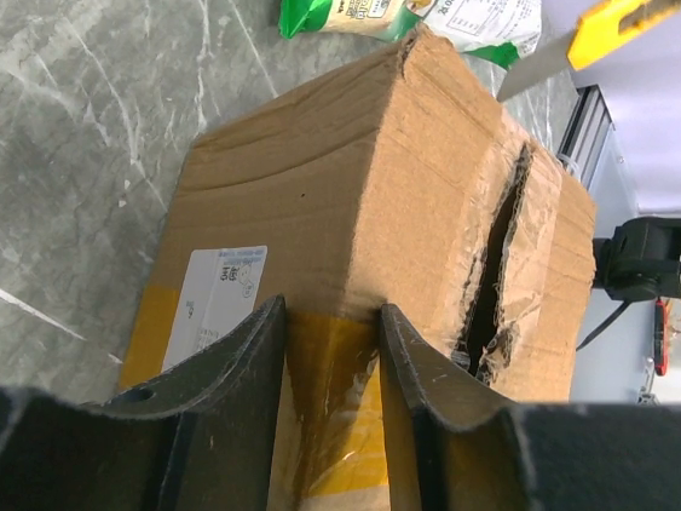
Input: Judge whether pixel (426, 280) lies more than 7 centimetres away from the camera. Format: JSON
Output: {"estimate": true}
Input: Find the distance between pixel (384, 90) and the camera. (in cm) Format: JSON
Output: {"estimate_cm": 14.5}
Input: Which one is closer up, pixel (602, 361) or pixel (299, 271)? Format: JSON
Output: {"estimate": "pixel (299, 271)"}
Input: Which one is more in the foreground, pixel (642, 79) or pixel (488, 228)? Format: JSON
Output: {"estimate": "pixel (488, 228)"}
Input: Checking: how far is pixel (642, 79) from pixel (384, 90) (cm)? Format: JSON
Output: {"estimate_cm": 69.0}
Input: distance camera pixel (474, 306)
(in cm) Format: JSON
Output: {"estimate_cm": 17.0}
